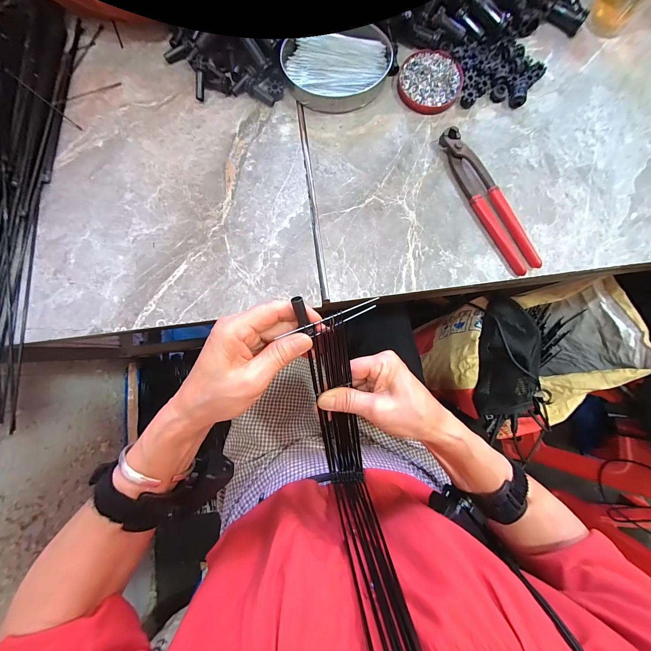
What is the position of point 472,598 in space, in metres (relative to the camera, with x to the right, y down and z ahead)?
(0.094, 0.175, 0.178)

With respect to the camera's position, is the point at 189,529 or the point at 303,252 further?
the point at 189,529

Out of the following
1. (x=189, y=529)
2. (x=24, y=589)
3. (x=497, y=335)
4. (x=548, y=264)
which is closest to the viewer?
(x=24, y=589)

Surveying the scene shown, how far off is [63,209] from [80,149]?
0.080 meters

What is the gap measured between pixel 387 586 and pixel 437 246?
33.3 cm

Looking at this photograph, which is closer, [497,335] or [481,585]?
[481,585]

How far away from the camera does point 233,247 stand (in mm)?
339

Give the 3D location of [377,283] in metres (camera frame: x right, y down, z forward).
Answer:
(0.063, -0.051, 0.338)

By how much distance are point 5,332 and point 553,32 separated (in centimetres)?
79.3

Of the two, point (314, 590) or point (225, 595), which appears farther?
point (225, 595)

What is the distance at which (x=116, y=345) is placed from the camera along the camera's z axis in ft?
2.963

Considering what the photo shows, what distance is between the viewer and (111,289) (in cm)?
32.8

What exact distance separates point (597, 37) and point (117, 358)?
4.196 ft

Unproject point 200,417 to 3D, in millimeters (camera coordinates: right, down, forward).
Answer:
(-96, 71, 215)

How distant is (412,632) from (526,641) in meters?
0.065

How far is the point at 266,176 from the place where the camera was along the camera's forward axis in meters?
0.350

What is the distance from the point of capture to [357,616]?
0.586 feet

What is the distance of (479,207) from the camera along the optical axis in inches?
13.44

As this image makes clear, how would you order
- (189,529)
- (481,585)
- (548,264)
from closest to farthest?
1. (481,585)
2. (548,264)
3. (189,529)

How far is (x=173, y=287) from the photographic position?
13.03 inches

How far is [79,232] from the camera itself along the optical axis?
33.5 cm

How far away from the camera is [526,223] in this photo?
0.349m

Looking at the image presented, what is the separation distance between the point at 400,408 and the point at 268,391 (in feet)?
0.890
